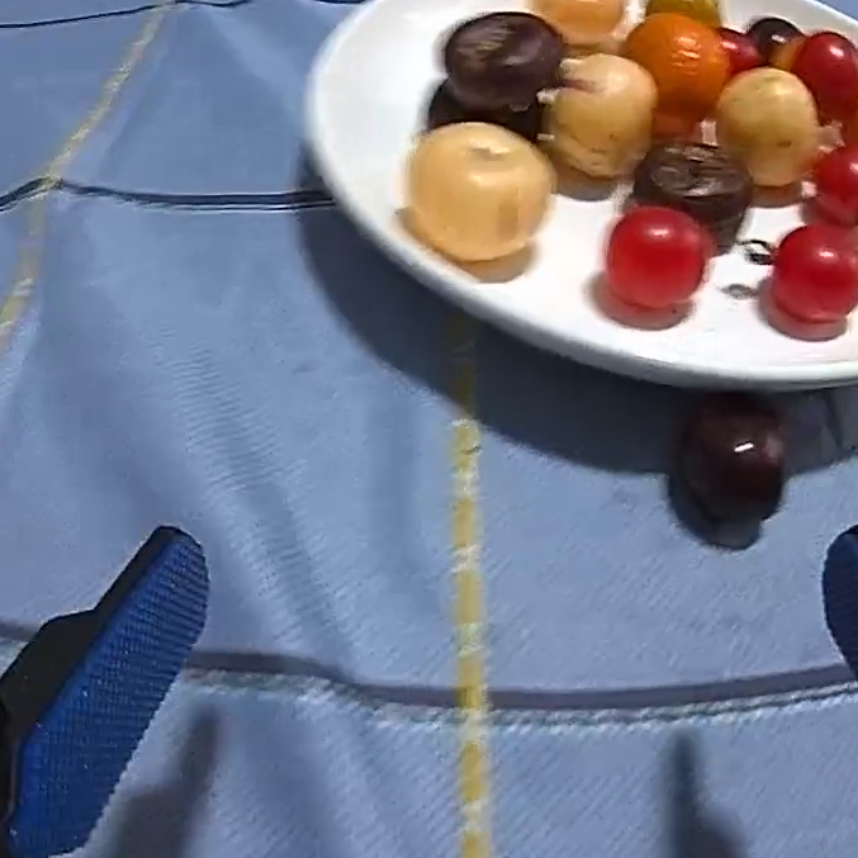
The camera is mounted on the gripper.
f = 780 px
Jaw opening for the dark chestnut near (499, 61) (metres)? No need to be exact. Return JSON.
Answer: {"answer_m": 0.04}
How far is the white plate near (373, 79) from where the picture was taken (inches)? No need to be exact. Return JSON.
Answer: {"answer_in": 11}
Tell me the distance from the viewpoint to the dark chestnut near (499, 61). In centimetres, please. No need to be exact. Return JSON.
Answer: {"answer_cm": 24}
